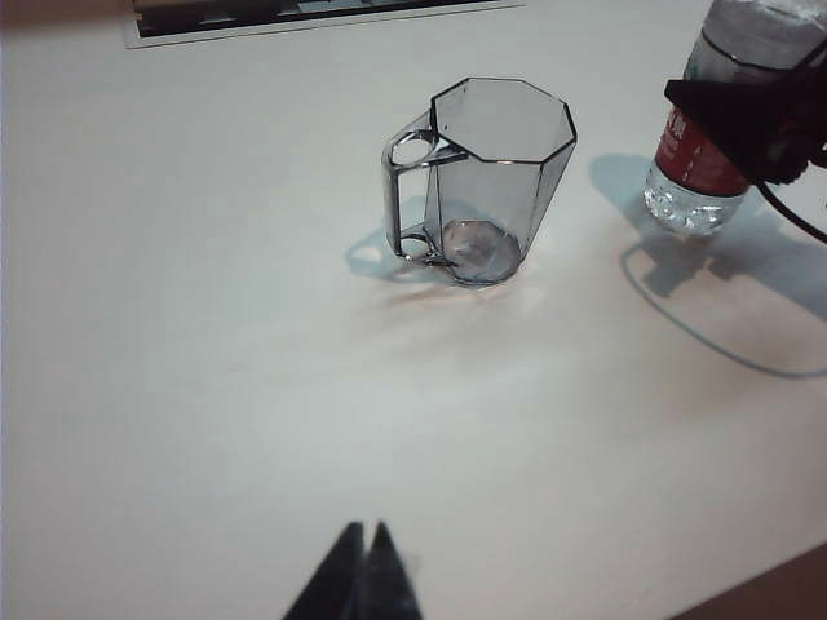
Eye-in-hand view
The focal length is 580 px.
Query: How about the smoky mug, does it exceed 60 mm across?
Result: yes
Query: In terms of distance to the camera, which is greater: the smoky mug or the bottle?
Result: the bottle
